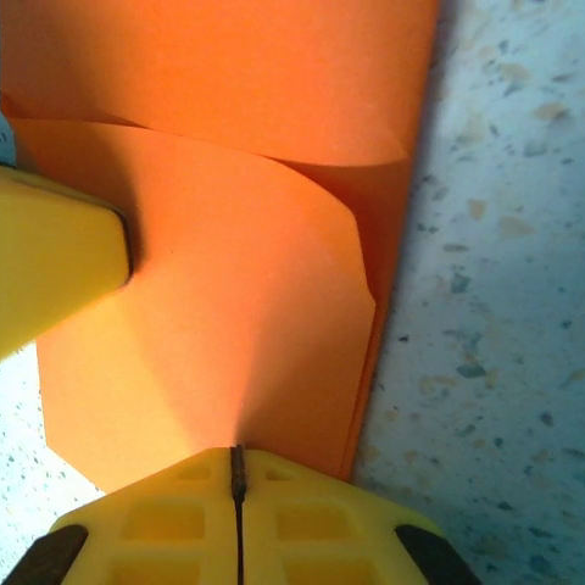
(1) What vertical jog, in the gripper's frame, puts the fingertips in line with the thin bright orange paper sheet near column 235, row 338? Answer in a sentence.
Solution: To bring the jaws onto the thin bright orange paper sheet near column 235, row 338 vertically in the wrist view, the gripper should travel 1.1 inches up.
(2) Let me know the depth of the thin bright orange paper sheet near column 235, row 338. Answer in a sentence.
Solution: The distance from the camera to the thin bright orange paper sheet near column 235, row 338 is 3.3 inches.
